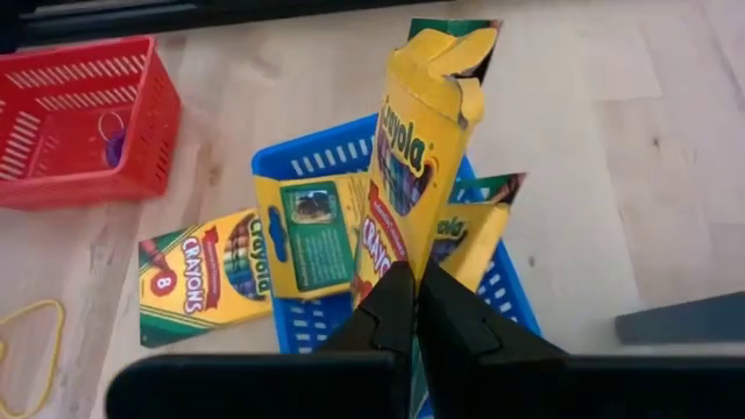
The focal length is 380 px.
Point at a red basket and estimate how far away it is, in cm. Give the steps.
Location: (89, 97)
Opposite edges: (80, 46), (94, 201)
Size in the image = sqrt((94 - 80)^2 + (201 - 46)^2) = 156 px
Physical size: about 11.6 cm
Depth = focal length * physical size / size in the image = 380 * 11.6 / 156 = 28.3 cm
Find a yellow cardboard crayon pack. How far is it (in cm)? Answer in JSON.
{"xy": [431, 114], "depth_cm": 9.2}
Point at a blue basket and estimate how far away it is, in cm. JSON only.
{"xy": [330, 151], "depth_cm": 22.4}
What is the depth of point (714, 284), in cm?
21.0
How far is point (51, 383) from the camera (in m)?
0.241
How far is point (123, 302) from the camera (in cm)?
25.5
